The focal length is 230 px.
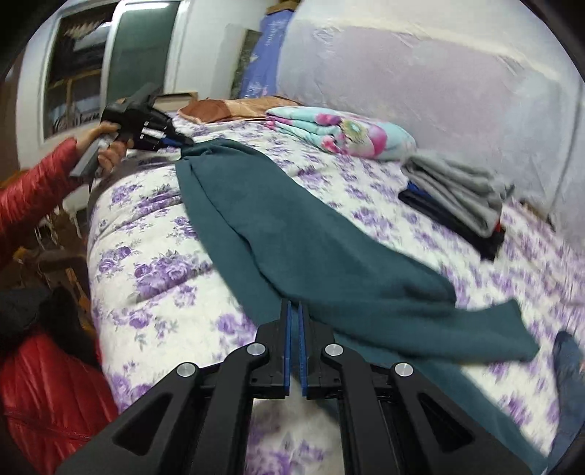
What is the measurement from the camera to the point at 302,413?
4.09 inches

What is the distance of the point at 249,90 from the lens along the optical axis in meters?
1.368

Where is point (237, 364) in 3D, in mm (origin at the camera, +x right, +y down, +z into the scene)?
(-18, 38, 65)

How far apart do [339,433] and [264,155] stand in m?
0.394

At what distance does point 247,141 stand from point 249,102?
469 millimetres

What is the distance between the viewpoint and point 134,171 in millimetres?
294

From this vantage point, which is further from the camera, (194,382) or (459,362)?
(459,362)

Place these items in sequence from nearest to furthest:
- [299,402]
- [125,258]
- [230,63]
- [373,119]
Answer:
[299,402] → [125,258] → [373,119] → [230,63]

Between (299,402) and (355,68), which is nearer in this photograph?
(299,402)

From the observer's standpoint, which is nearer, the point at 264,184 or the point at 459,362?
the point at 459,362

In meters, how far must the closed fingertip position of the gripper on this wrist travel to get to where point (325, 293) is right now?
0.029

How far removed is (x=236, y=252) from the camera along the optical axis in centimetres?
19.8

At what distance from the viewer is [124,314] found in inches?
5.08

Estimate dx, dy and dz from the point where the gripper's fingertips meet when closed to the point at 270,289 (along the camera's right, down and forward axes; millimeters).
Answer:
(-19, -6, 39)

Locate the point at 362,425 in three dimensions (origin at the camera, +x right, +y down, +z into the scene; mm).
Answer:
(17, 43, 41)

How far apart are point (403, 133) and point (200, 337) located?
871 millimetres

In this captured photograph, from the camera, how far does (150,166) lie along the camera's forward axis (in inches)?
12.70

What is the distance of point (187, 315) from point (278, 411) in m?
0.088

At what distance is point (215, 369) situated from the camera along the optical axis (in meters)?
0.068

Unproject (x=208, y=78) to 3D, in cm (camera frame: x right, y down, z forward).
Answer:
(-68.7, -136.2, 132.1)

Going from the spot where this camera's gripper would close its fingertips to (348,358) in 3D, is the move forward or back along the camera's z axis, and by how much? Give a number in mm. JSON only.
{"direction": "back", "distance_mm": 62}

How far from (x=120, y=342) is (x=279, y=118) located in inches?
32.07

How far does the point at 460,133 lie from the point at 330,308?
852 mm

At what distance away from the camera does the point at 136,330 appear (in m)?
0.122

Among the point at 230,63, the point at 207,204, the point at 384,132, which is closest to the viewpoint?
the point at 207,204

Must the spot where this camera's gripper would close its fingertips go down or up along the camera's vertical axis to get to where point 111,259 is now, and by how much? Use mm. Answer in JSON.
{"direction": "up", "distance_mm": 26}

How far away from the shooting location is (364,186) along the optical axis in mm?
436
